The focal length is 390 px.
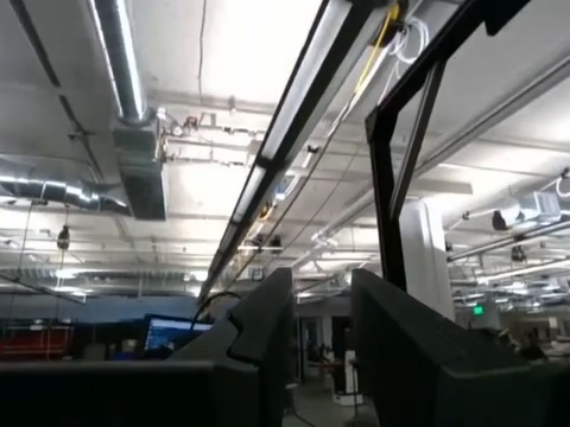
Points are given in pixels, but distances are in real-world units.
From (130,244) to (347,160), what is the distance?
2.727 meters

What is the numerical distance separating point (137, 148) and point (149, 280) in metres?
2.449

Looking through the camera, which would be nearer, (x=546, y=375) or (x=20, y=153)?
(x=546, y=375)

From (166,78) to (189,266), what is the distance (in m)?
2.725

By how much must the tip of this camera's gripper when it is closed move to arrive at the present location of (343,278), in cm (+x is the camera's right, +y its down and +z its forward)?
(66.9, 72.8, 432.8)

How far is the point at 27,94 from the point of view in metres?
2.288

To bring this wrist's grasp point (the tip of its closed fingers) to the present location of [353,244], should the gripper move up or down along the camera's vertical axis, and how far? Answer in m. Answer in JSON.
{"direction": "down", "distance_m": 0.318}

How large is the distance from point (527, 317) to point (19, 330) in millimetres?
5420

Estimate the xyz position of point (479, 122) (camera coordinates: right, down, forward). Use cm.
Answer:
(125.5, -58.7, 246.9)

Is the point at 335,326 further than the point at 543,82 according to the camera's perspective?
Yes

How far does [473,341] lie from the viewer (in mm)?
64

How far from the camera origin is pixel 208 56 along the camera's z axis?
2.051 meters

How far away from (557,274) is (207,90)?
4.313 meters

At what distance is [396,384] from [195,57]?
7.298 ft

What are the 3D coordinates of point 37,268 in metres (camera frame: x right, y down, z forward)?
(-2.826, 0.631, 4.361)

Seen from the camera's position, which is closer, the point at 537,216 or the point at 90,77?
the point at 90,77

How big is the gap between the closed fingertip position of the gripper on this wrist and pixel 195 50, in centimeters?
215.4

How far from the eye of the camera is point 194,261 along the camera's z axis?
14.849 ft

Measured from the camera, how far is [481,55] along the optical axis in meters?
2.150

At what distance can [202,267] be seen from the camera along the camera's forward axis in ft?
14.800

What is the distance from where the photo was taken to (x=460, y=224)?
12.846ft

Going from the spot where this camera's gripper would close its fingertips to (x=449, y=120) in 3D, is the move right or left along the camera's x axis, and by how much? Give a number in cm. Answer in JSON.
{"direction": "right", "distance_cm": 111.5}

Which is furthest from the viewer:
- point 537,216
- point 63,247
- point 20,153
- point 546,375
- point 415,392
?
point 63,247

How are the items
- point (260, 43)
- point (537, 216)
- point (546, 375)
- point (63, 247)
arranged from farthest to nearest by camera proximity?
point (63, 247), point (537, 216), point (260, 43), point (546, 375)

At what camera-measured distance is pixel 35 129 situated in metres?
2.589

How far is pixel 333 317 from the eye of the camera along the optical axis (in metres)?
4.438

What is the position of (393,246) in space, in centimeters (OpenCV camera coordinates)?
(18.6, 5.6, 65.8)
